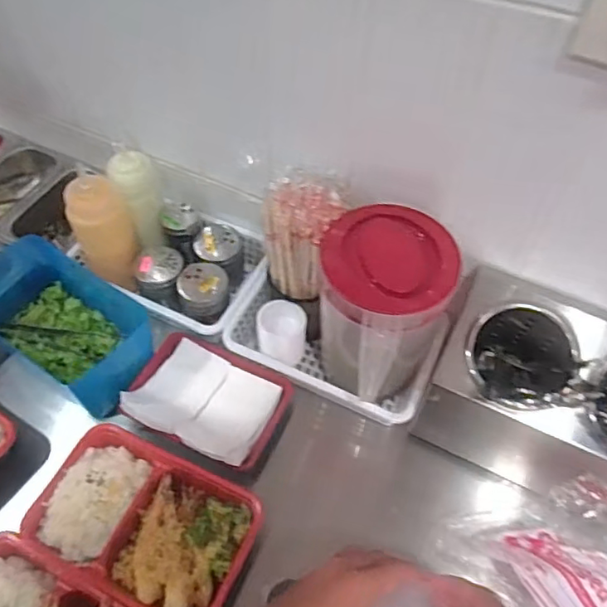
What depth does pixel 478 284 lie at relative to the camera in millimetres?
602

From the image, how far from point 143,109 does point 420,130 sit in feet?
1.243

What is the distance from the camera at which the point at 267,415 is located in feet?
2.222

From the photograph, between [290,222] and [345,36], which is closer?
[345,36]

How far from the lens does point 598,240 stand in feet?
1.789

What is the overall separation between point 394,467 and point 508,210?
1.178 ft

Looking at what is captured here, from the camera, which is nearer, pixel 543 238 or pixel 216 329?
pixel 543 238

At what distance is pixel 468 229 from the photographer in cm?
59.8

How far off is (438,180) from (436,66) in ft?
0.391

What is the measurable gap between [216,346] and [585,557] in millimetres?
454

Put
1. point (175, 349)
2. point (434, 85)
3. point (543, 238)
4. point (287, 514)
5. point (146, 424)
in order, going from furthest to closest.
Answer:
1. point (287, 514)
2. point (175, 349)
3. point (146, 424)
4. point (543, 238)
5. point (434, 85)

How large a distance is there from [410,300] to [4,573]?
47.5 cm

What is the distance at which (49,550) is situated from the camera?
1.835 ft

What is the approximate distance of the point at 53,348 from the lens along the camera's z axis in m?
0.714

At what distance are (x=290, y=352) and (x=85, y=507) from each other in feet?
0.926

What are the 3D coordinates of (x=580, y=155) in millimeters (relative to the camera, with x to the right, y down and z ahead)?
(242, -129, 498)

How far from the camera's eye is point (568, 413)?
54.8cm

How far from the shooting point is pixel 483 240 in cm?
60.0

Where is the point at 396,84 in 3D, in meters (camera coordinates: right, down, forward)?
(0.085, -0.200, 0.522)

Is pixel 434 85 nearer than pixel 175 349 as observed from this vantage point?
Yes

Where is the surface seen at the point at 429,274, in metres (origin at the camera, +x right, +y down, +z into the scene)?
(0.120, -0.028, 0.543)

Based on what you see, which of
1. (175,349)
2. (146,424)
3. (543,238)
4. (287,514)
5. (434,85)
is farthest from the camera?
(287,514)

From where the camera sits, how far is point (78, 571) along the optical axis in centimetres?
54.7
